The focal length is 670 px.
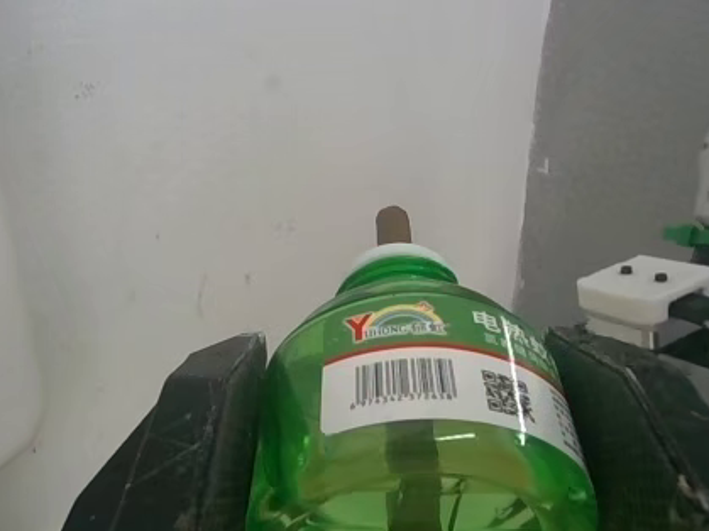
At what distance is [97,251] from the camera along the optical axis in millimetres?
195

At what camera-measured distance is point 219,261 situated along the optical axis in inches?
9.78

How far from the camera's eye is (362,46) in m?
0.330

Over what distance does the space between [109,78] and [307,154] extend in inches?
4.49

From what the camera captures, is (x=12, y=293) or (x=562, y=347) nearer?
(x=562, y=347)

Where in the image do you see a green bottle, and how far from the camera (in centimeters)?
(425, 442), 6.7 centimeters

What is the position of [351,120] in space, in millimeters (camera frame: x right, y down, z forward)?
(-2, -70, 327)

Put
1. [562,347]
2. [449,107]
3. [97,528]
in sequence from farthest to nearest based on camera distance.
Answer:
[449,107] → [562,347] → [97,528]

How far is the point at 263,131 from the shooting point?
264mm

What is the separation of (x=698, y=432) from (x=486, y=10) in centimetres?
46.1

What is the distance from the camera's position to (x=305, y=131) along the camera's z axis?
0.958ft

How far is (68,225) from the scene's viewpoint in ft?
0.606

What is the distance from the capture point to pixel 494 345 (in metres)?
0.076

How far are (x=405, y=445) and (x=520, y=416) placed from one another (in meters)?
0.013

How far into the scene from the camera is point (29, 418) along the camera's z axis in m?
0.153

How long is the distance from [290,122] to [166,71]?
7.4cm

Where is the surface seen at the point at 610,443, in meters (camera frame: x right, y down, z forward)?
(0.029, 0.020, 0.075)

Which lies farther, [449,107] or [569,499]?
[449,107]
